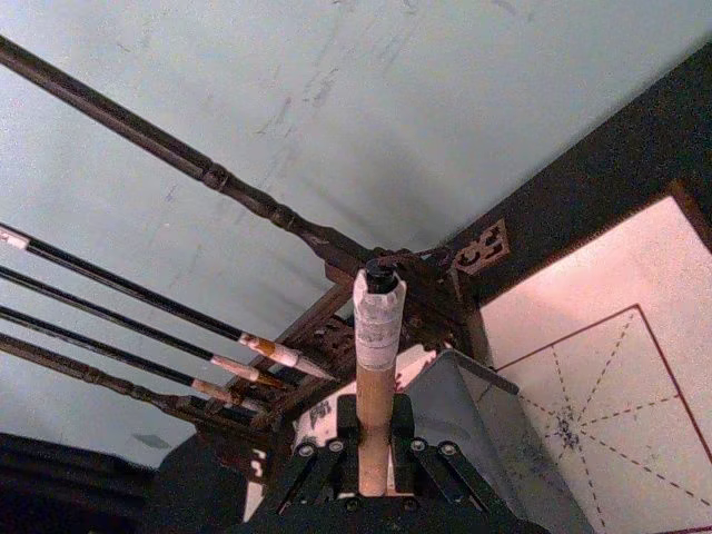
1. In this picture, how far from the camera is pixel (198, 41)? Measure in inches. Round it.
11 in
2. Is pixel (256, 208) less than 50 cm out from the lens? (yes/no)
yes
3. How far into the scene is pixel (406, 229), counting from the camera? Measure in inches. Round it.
16 in
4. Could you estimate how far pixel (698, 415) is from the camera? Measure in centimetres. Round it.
18 cm
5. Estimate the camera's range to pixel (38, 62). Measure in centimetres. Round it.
19 cm
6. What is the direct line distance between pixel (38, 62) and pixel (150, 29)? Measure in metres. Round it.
0.11 m
